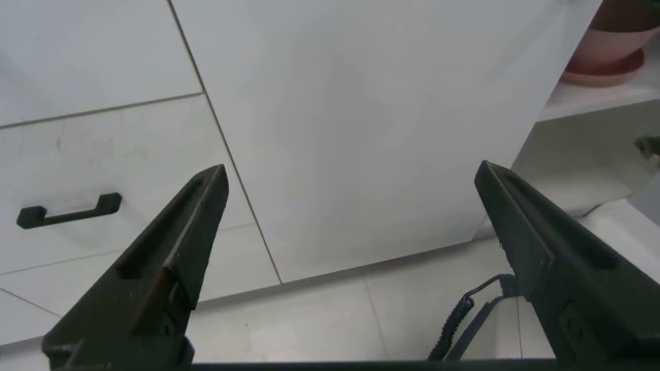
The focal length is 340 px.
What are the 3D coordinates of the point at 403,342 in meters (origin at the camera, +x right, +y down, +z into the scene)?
(0.151, 0.299, 0.661)

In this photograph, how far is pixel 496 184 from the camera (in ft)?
0.37

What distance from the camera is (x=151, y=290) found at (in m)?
0.07

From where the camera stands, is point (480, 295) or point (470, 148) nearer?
point (470, 148)

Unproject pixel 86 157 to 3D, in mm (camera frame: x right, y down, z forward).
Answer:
(-235, -34, 325)

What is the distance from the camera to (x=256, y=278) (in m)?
0.61

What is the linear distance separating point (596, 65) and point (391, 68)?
37.5 cm

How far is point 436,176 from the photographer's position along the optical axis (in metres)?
0.49

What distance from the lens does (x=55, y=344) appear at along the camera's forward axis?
0.06 meters

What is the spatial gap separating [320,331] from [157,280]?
0.66m

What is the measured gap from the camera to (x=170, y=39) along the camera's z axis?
25.6 cm

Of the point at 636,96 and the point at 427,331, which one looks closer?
the point at 636,96

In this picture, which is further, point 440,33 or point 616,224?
point 616,224

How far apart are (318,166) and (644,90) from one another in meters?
0.48

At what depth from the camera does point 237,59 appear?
0.28 m

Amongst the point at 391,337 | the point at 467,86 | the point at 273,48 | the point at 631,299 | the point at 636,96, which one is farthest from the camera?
the point at 391,337

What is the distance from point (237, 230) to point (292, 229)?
3.13 inches

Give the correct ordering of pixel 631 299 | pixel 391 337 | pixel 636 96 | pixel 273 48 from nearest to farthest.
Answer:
pixel 631 299, pixel 273 48, pixel 636 96, pixel 391 337

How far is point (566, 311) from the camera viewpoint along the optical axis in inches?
3.15

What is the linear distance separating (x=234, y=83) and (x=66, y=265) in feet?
1.23

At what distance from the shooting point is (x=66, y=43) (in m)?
0.24

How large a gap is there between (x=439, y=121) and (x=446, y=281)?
0.46m

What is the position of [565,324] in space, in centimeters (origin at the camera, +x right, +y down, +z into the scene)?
(5.8, 3.2, 8.1)
